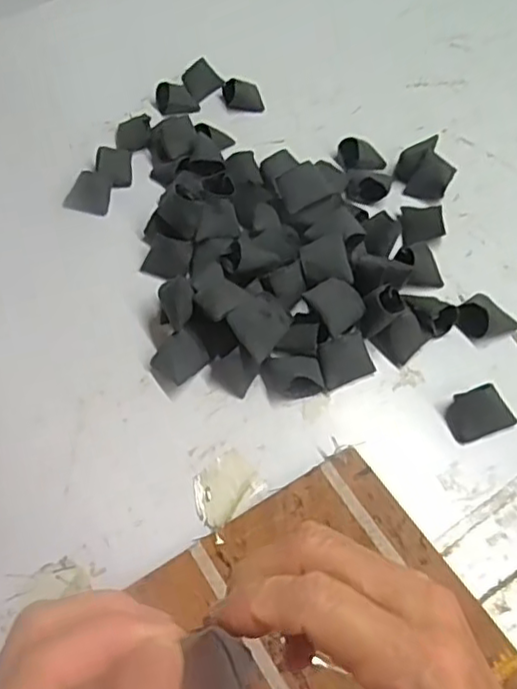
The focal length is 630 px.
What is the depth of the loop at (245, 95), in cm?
67.2
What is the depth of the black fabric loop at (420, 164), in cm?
58.9
